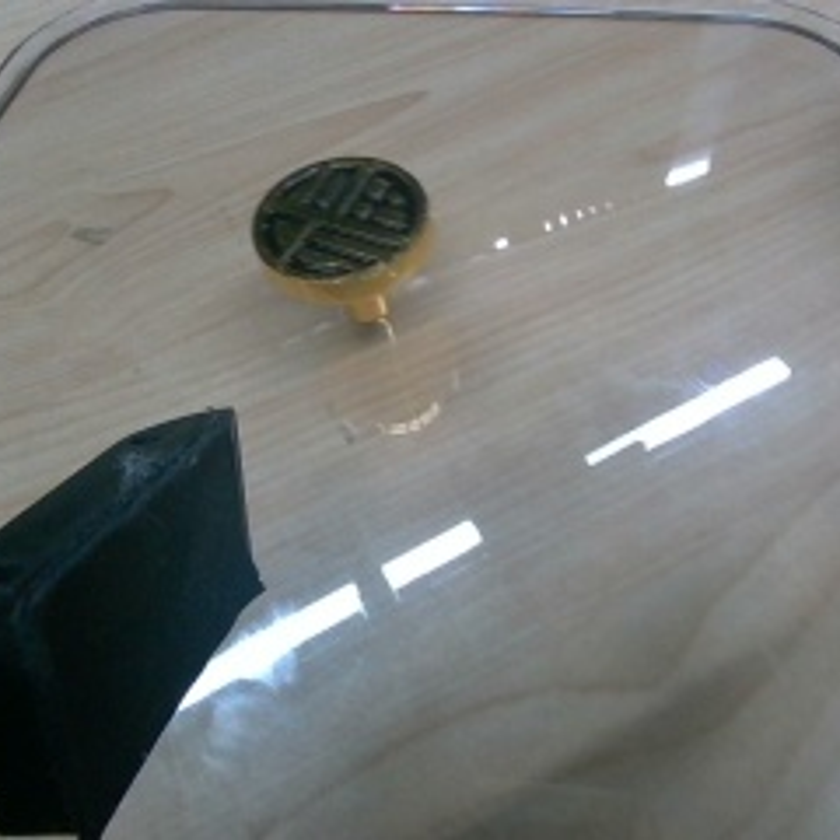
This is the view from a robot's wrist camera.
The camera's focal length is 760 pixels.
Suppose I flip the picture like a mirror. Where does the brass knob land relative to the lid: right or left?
Right.
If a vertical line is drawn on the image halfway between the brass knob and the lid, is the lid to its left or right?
Right.
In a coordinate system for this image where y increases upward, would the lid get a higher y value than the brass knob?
No.
